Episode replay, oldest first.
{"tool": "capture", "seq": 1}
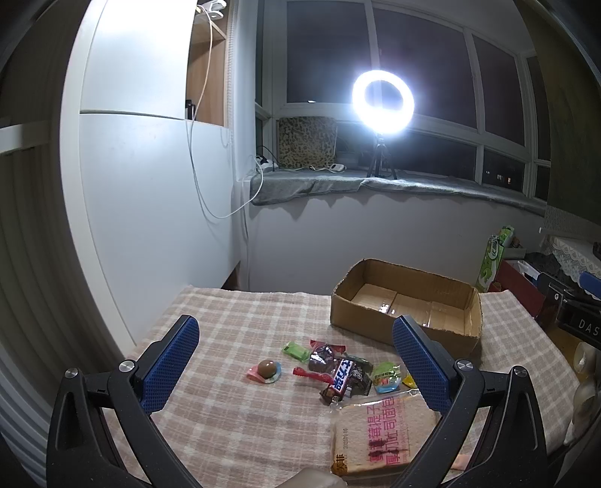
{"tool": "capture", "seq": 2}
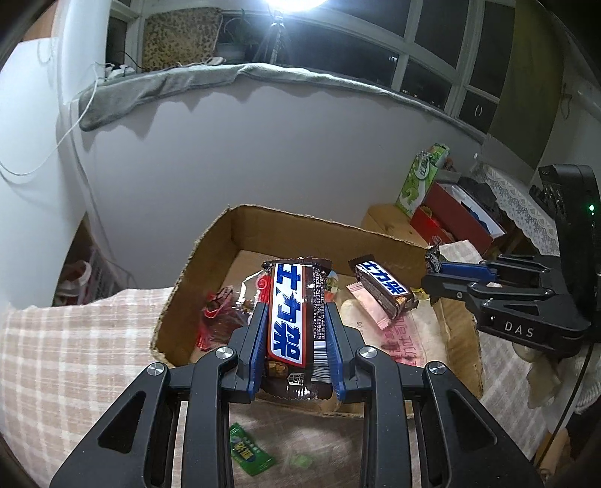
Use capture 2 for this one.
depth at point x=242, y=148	0.54 m
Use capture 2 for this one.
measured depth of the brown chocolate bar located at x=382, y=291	0.19 m
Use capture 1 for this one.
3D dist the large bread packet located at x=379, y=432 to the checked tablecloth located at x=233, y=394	0.19 m
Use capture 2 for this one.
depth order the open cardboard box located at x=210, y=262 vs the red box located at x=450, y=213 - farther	the red box
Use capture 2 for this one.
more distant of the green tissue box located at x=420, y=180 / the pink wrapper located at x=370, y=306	the green tissue box
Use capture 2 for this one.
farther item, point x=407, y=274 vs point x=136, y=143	point x=136, y=143
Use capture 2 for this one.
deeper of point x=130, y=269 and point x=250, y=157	point x=130, y=269
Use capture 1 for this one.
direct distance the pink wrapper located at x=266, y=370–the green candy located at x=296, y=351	0.06 m
